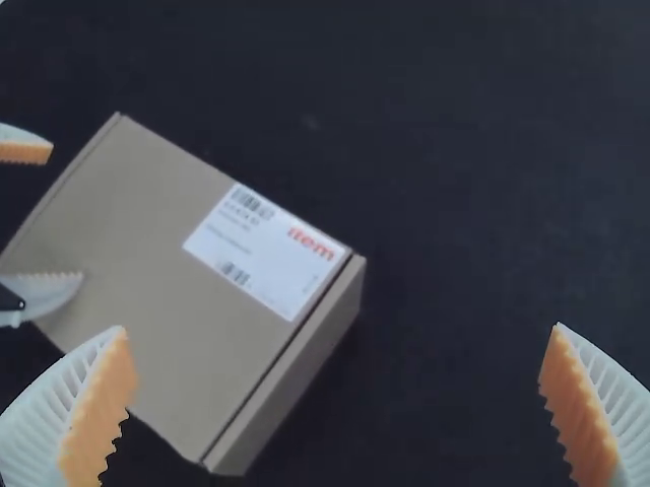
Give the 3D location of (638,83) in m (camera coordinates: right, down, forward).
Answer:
(0.303, -0.171, 0.449)

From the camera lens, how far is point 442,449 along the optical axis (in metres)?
0.317

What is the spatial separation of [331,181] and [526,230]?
0.474ft

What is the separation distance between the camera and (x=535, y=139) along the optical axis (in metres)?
0.414

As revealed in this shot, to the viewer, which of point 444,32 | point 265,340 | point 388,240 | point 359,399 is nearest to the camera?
point 265,340

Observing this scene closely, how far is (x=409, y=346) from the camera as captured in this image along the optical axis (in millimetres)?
346

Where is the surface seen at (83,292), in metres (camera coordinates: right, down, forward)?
(-0.128, 0.019, 0.261)

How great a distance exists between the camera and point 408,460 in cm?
31.5

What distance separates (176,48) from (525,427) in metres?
0.423

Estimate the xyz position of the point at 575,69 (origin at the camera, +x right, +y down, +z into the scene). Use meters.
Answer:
(0.228, -0.175, 0.452)

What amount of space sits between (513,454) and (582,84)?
33.1 centimetres

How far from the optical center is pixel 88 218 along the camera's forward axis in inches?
11.00

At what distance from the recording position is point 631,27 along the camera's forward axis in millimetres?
488

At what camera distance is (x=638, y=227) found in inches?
15.00

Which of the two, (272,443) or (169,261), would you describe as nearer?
(169,261)

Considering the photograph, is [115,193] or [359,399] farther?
[359,399]

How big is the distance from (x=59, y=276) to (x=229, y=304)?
0.090 m

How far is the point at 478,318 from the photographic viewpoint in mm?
352

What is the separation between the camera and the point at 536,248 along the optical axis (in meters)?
0.374

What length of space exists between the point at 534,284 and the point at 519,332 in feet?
0.122

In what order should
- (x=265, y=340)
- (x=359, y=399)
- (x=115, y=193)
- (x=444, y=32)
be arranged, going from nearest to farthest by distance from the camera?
1. (x=265, y=340)
2. (x=115, y=193)
3. (x=359, y=399)
4. (x=444, y=32)

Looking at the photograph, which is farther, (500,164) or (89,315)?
(500,164)

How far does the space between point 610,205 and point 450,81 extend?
168 millimetres
